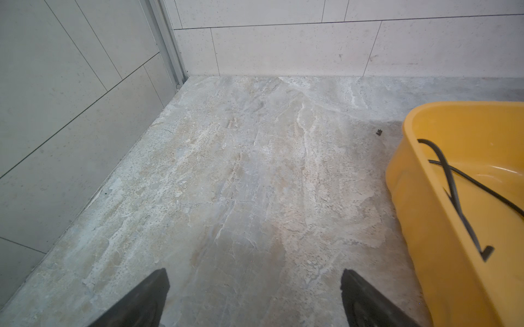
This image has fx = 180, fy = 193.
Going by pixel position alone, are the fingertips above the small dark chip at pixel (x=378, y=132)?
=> no
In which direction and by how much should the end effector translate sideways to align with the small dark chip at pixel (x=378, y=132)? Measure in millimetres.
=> right by 170 millimetres
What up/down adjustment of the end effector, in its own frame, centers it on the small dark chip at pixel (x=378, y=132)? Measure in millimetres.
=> up by 26 millimetres
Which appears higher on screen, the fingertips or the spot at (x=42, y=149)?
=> the spot at (x=42, y=149)
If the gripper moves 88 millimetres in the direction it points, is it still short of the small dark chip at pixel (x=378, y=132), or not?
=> yes
